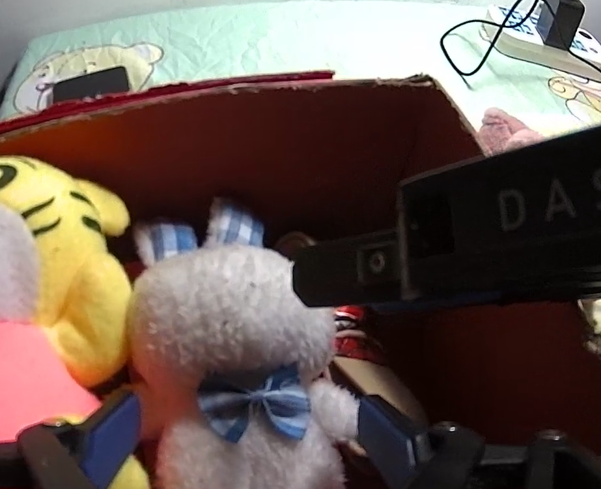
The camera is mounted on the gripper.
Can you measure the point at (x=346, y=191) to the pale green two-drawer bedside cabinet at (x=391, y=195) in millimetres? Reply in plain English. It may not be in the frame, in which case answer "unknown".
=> unknown
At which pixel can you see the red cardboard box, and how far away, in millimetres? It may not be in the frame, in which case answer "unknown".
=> (x=367, y=145), 246 millimetres
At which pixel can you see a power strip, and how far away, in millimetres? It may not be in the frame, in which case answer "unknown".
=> (x=524, y=45), 510 millimetres
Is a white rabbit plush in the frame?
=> yes
